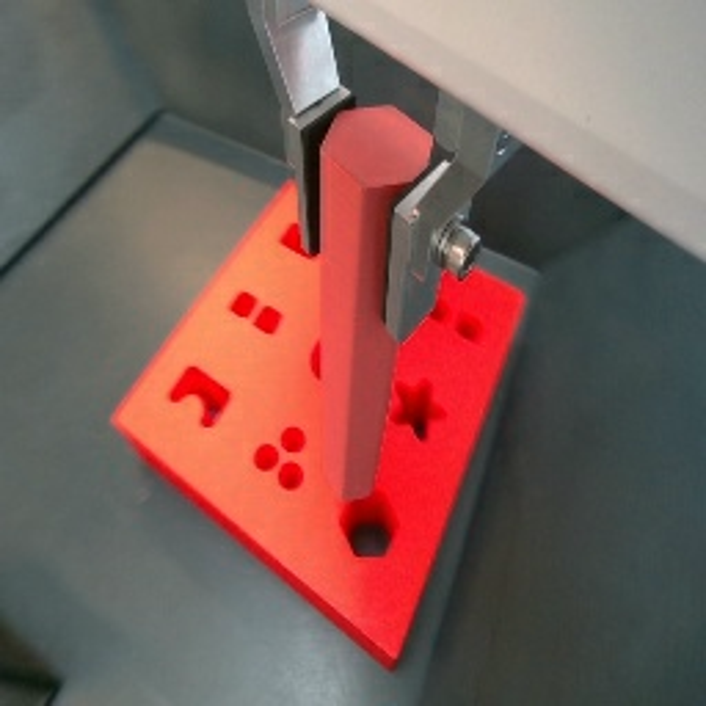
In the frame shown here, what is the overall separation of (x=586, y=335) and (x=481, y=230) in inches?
5.68

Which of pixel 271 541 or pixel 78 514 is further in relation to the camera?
pixel 78 514

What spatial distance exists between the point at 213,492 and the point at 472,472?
19.2 cm

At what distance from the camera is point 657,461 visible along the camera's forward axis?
0.765 feet

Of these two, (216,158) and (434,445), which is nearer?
(434,445)

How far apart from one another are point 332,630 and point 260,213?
12.77 inches

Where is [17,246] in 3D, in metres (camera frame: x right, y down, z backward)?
(-0.347, -0.085, -0.452)

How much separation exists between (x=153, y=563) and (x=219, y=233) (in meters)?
0.26

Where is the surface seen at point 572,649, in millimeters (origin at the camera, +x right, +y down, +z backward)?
(114, 112, -214)

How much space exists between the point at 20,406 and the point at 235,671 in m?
0.26

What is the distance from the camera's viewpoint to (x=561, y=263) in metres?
0.40

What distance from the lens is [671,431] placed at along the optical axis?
0.24 m

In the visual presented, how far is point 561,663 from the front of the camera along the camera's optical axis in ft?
0.70

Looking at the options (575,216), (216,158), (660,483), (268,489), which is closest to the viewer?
(660,483)

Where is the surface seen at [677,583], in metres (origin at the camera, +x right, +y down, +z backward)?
(0.153, 0.080, -0.197)

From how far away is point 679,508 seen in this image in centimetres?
21.2

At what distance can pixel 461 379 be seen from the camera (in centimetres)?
31.2

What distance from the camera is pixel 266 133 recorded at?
0.51 meters

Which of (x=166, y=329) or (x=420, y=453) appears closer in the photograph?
(x=420, y=453)

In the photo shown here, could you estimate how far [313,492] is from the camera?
0.916 ft

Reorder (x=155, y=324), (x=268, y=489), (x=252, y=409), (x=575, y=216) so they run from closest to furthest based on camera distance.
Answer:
(x=268, y=489) → (x=252, y=409) → (x=575, y=216) → (x=155, y=324)

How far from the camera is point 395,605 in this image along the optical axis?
0.25 m

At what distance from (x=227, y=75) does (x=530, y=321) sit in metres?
0.39
